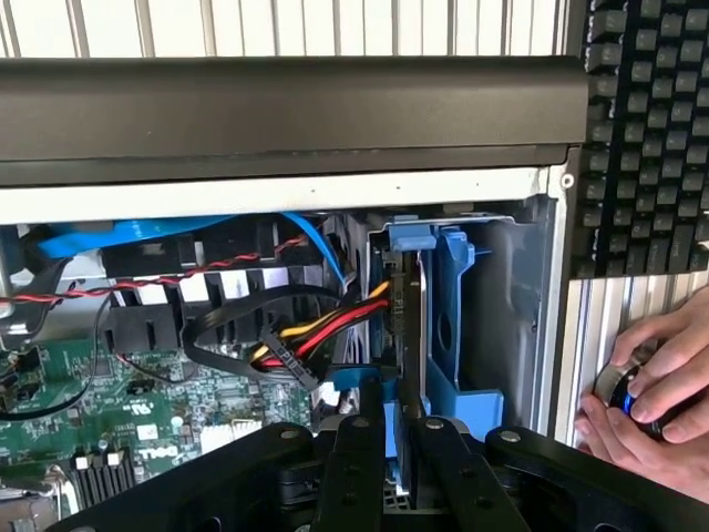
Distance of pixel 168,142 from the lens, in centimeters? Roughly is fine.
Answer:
13
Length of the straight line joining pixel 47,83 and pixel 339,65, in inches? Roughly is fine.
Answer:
3
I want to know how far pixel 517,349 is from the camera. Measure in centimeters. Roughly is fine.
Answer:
20
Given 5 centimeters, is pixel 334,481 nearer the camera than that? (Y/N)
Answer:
N.
